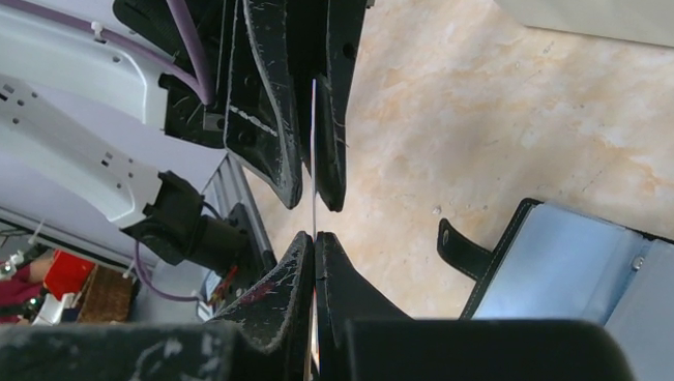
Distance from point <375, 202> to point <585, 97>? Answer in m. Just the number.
0.193
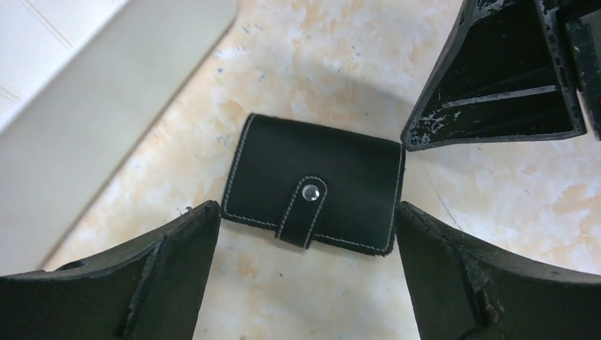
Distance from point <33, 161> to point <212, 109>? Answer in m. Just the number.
0.109
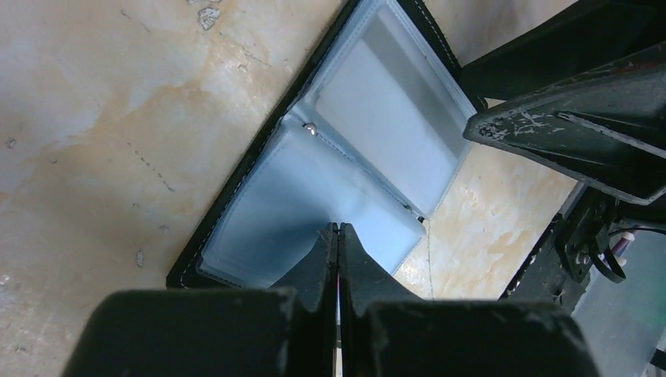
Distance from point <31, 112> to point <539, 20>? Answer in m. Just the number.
0.258
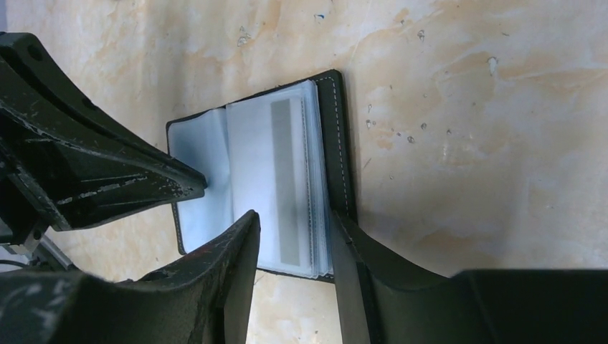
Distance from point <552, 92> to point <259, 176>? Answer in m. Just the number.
0.131
